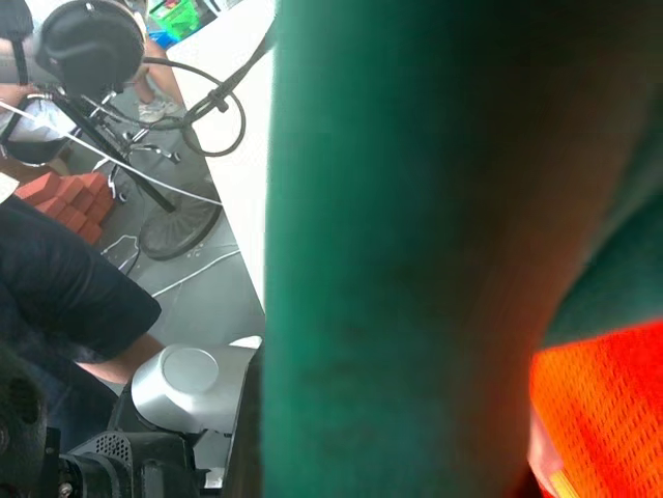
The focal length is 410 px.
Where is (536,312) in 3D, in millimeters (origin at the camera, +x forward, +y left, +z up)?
(61, -32, -10)

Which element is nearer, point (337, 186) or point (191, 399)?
point (337, 186)

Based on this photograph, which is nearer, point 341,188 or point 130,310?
point 341,188

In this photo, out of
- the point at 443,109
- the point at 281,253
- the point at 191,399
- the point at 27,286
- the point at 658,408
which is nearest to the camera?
the point at 281,253

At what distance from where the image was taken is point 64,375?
68.9 cm

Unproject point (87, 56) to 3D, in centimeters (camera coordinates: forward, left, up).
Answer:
(28.2, 16.7, 13.4)

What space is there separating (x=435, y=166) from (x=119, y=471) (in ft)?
1.068

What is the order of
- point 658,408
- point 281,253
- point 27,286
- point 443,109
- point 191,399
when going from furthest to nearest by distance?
point 27,286
point 191,399
point 658,408
point 443,109
point 281,253

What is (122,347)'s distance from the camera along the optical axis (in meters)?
0.801

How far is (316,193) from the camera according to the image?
0.073m

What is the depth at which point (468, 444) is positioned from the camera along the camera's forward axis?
5.3 centimetres

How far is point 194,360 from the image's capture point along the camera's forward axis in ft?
1.282

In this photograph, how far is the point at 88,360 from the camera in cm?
77.2

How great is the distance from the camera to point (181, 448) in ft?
1.166

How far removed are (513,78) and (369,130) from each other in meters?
0.028

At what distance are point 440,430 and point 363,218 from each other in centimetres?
4.1

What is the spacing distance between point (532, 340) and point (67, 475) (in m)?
0.306

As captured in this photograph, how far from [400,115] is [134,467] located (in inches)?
13.11

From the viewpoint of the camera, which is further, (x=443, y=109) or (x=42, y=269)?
(x=42, y=269)

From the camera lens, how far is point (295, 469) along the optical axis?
0.170 ft

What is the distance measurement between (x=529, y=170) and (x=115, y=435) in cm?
36.2

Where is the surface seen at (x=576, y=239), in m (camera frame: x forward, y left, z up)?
(0.058, -0.036, 0.001)

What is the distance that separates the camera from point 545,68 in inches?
2.88
